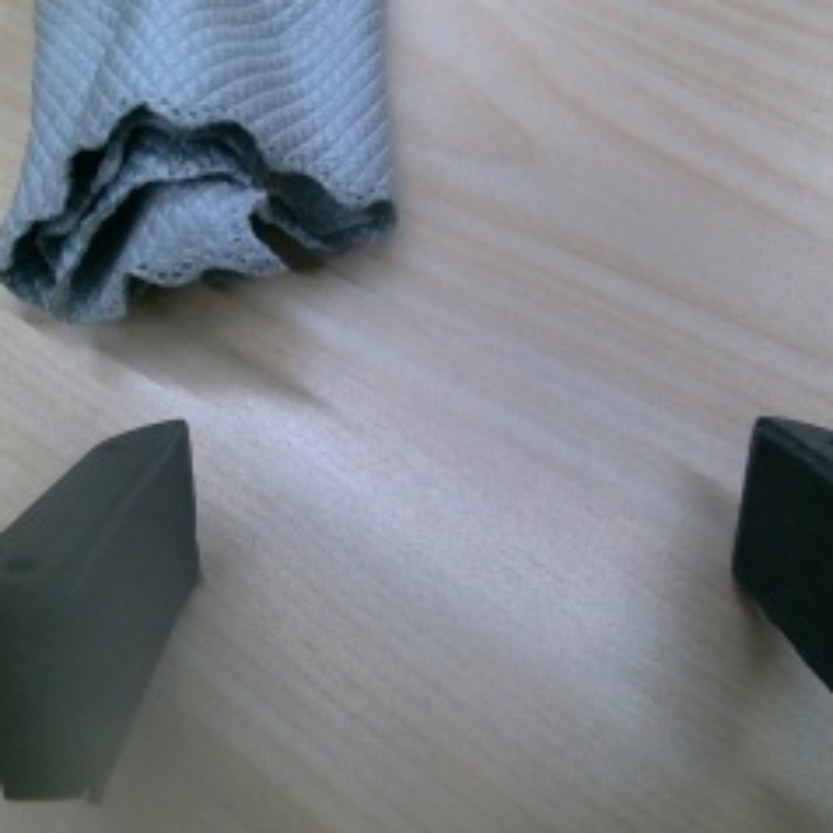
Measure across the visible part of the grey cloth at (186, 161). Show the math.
Actual size ~ 5.6 cm
Edge pixels: (26, 161), (386, 161)
Size in pixels = 386 - 26 = 360 px
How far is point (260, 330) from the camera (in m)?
0.118
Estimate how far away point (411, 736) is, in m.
0.094
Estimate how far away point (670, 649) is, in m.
0.099
